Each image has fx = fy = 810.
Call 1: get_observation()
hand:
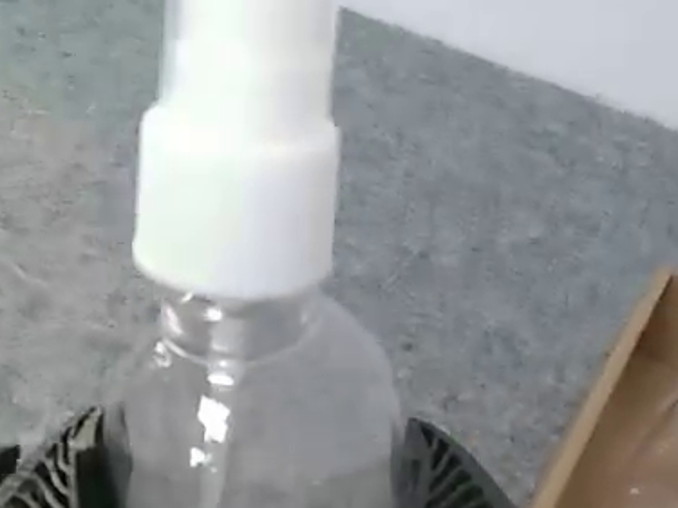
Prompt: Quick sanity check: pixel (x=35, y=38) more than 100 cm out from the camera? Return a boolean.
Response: False

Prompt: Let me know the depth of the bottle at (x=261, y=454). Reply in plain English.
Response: The distance between the camera and the bottle at (x=261, y=454) comes out to 11.3 cm.

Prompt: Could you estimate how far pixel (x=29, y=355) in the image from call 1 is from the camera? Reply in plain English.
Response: The image puts pixel (x=29, y=355) in the image from call 1 at a depth of 33.4 cm.

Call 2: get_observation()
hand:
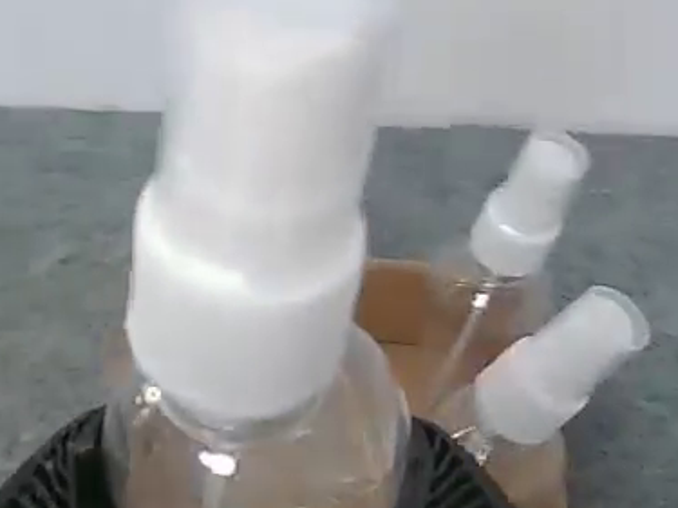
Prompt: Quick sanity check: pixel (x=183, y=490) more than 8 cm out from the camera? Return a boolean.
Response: True

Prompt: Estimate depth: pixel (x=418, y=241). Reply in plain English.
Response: The z-distance from the camera to pixel (x=418, y=241) is 47.2 cm.

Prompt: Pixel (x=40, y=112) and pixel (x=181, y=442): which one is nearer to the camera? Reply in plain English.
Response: Measured from the camera, the closer of pixel (x=40, y=112) and pixel (x=181, y=442) is pixel (x=181, y=442).

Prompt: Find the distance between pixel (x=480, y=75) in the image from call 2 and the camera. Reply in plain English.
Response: Looking through the camera, pixel (x=480, y=75) in the image from call 2 is about 53.2 cm away.

